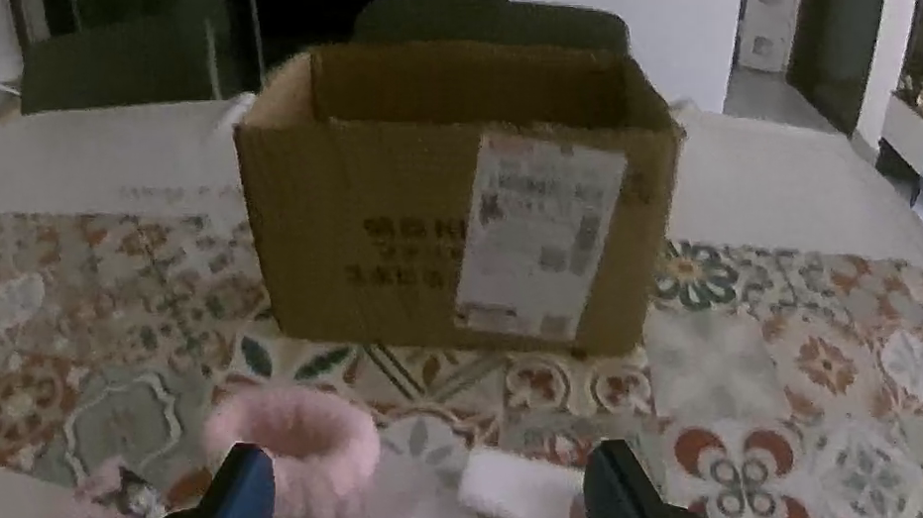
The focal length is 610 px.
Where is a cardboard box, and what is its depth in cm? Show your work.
Location: (431, 192)
Edge pixels: (242, 185), (669, 204)
Span in pixels = sqrt((669 - 242)^2 + (204 - 185)^2) = 427 px
Actual span: about 23.0 cm
Distance from the camera = focal length * actual span / span in pixels = 610 * 23.0 / 427 = 32.9 cm
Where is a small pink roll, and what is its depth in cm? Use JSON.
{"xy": [321, 442], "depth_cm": 28.3}
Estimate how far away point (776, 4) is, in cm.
284.6
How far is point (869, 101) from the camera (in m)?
2.18
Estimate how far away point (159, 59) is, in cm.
79.2
